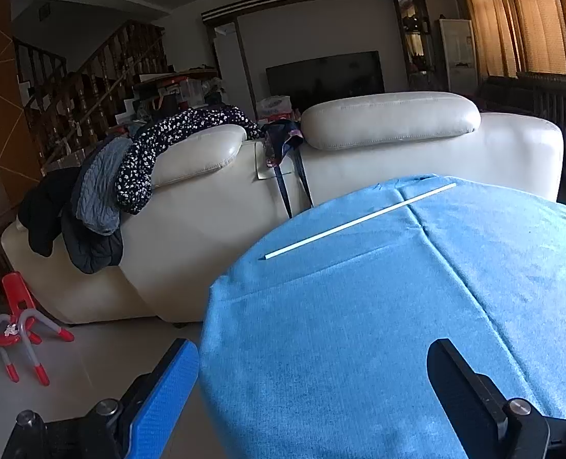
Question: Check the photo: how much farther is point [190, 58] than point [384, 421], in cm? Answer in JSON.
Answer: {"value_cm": 404.7}

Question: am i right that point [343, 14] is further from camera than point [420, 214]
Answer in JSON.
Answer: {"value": true}

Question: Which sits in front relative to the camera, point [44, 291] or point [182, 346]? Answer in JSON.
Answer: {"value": "point [182, 346]"}

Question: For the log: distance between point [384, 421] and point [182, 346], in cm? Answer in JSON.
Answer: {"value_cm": 27.6}

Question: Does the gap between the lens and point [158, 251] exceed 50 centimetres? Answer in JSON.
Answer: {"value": true}

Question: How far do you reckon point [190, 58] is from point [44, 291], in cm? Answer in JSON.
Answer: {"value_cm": 423.7}

